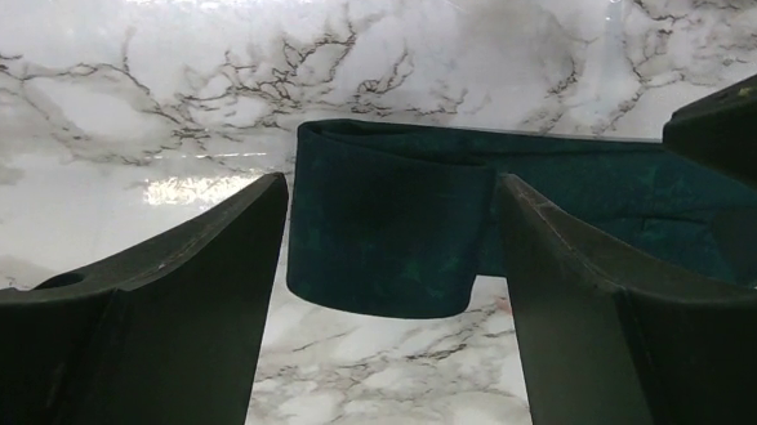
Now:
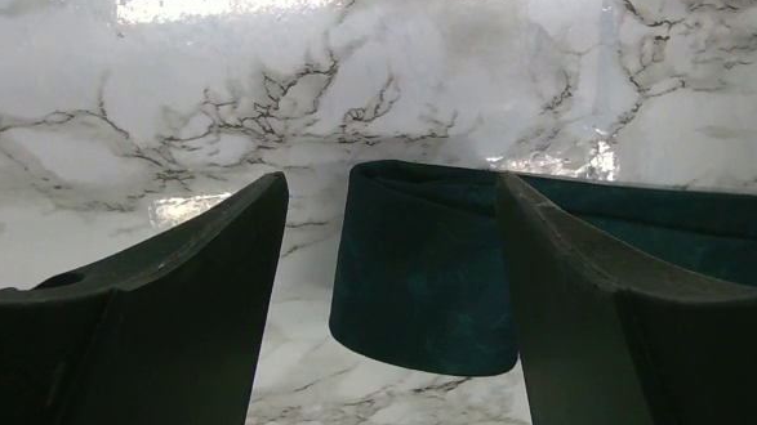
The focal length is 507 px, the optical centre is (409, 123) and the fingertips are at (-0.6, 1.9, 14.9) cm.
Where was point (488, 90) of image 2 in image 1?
[497, 71]
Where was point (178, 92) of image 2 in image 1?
[200, 53]
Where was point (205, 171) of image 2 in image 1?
[221, 132]
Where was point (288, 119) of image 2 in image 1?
[304, 85]
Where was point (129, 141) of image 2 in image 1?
[149, 97]
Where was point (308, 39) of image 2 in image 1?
[329, 10]
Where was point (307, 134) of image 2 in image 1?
[322, 102]
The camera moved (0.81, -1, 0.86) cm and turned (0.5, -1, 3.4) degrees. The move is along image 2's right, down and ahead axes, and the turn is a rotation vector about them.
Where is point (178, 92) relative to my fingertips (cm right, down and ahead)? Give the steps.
Same point in image 1: (200, 53)
Lens distortion: small
Corrected for the turn = (200, 53) rotated by (-0.5, 1, -3.4) degrees = (207, 70)
Shift in x = 207 − 178 = 29 px
Pixels from centre = 207 − 409 = -202 px
Depth = (focal length × move right − pixels from centre × move ahead) ÷ shift = (507 × 0.81 − (-202) × 0.86) ÷ 29 = (410.67 − (-173.72)) ÷ 29 = 584.39 ÷ 29 = 20.2 cm
Right of the camera = (x − centre x) × depth ÷ focal length = (178 − 409) × 20.2 ÷ 507 = -9.2 cm
Down from the camera = (y − centre y) × depth ÷ focal length = (92 − 123) × 20.2 ÷ 507 = -1.2 cm
Offset = (right, down, depth) − fingertips = (-9.2, -1.2, 20.2) − (-0.6, 1.9, 14.9) = (-8.6, -3.1, 5.3) cm
Between the fingers? no
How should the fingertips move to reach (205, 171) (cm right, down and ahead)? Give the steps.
Same point in image 1: (221, 132)
Lens distortion: small
Corrected for the turn = (221, 132) rotated by (-0.5, 1, -3.4) degrees = (232, 147)
Shift in x = 232 − 205 = 27 px
Pixels from centre = 232 − 409 = -177 px
Depth = (focal length × move right − pixels from centre × move ahead) ÷ shift = (507 × 0.81 − (-177) × 0.86) ÷ 27 = (410.67 − (-152.22)) ÷ 27 = 562.89 ÷ 27 = 20.8 cm
Right of the camera = (x − centre x) × depth ÷ focal length = (205 − 409) × 20.8 ÷ 507 = -8.4 cm
Down from the camera = (y − centre y) × depth ÷ focal length = (171 − 123) × 20.8 ÷ 507 = 2.0 cm
Offset = (right, down, depth) − fingertips = (-8.4, 2.0, 20.8) − (-0.6, 1.9, 14.9) = (-7.8, 0.1, 5.9) cm
Between the fingers? no
